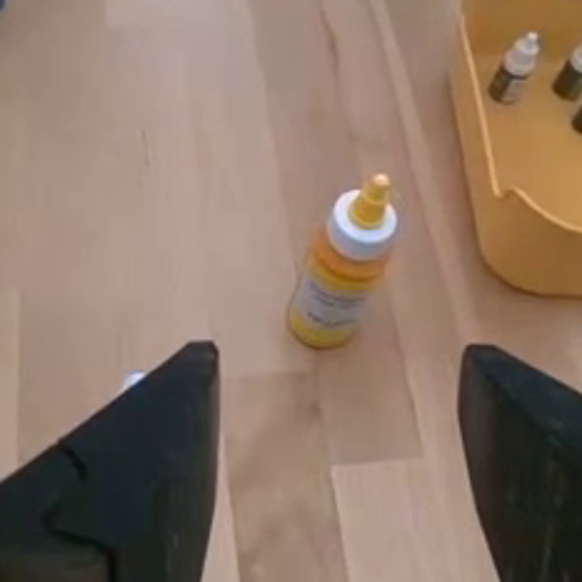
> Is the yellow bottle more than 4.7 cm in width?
no
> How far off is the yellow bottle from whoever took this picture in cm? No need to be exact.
~34 cm
